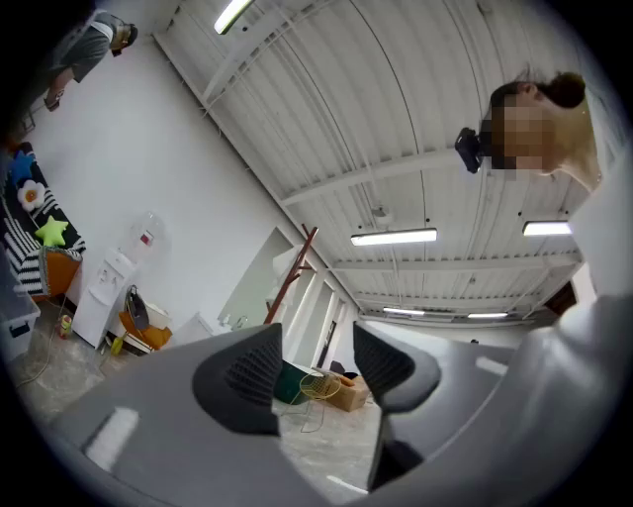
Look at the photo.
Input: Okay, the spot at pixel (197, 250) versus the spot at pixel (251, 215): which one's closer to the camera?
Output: The spot at pixel (197, 250), I think.
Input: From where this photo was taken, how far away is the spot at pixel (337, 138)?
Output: Somewhere near 4.6 feet.
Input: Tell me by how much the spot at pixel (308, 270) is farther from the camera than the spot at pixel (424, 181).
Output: by 5.9 feet
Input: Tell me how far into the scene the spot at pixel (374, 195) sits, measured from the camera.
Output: Maybe 6.0 feet.
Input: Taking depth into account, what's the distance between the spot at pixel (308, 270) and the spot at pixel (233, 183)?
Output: Straight line: 7.1 feet.
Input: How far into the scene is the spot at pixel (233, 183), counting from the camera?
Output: 5.8 feet from the camera.
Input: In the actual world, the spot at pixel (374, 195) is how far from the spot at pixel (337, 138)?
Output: They're about 2.8 feet apart.
